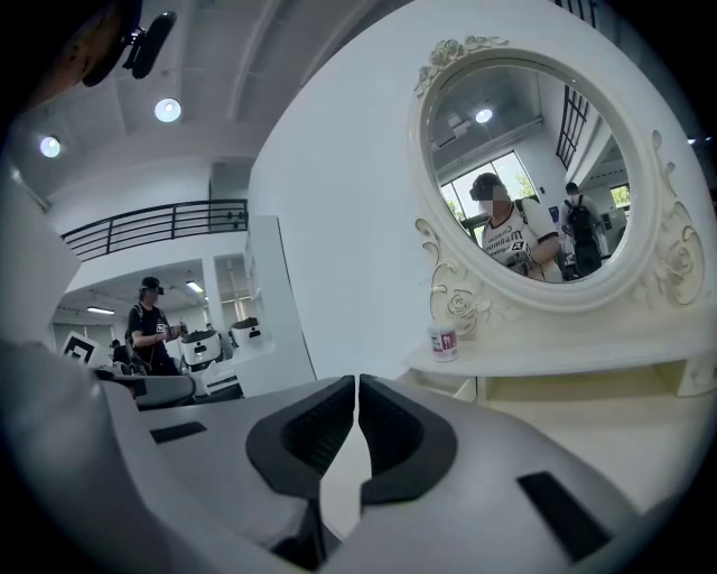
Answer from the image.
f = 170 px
<question>Distance of the small cylindrical jar at (445, 341) from the lens, in centimeters? Just the number.</question>
<answer>29.8</answer>
<question>nearer the camera? the surface at (408, 371) or the surface at (249, 370)</question>
<answer>surface at (408, 371)</answer>
<question>Given the surface at (217, 383) and the surface at (271, 231), return the one closer to the camera.</question>
<answer>surface at (217, 383)</answer>
<question>I need the actual distance from the surface at (413, 192) to the surface at (459, 381), not the on-screen one. Measure in centimeters. Just the number.</question>
<answer>47.3</answer>
<question>Report the depth value at the surface at (248, 394). Measure in centimeters. Just the number.</question>
<answer>100.9</answer>
<question>How far are the small cylindrical jar at (445, 341) and the surface at (248, 394) from each other, in centimeters? Just the number.</question>
<answer>140.2</answer>
<question>How far does the surface at (249, 370) sit from the surface at (408, 371), in centimeters? Just the number.</question>
<answer>122.8</answer>
